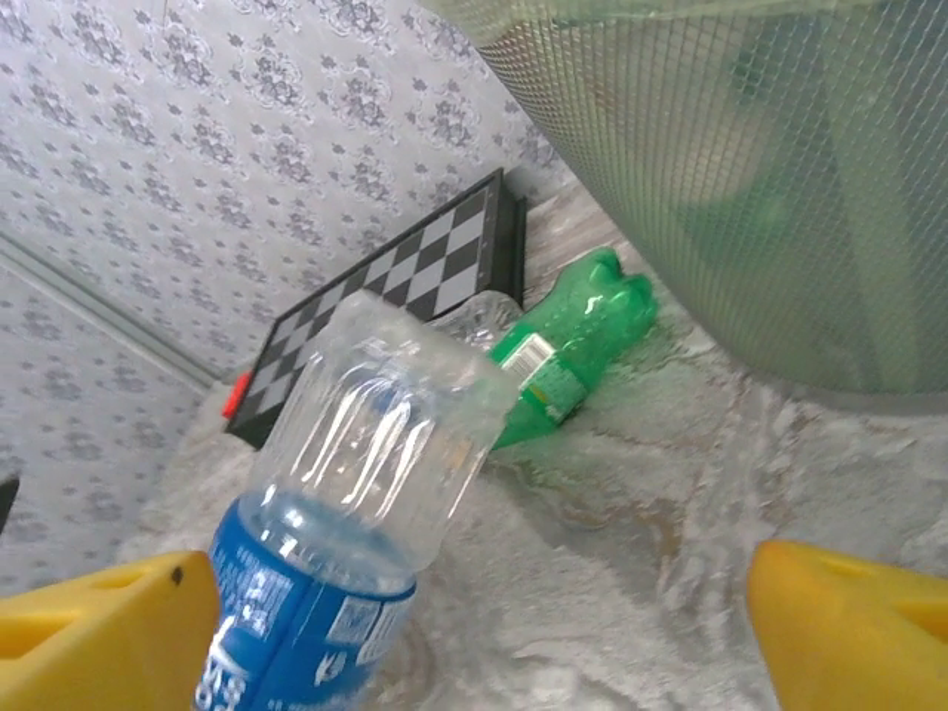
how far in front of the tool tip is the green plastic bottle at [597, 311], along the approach The green plastic bottle at [597, 311]: 23 cm.
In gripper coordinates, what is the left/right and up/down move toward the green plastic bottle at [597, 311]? It's 7 cm right and 4 cm down.
